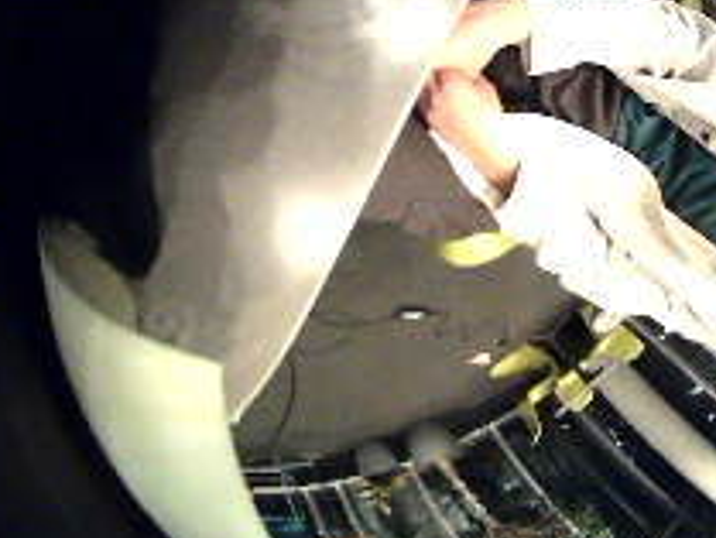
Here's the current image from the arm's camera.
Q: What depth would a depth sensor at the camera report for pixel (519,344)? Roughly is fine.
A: approx. 81 in
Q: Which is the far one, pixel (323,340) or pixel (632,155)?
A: pixel (323,340)
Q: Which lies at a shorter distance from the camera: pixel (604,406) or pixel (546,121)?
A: pixel (546,121)
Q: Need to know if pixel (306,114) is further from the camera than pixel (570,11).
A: nope
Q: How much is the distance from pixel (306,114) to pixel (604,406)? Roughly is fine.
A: approx. 203 in
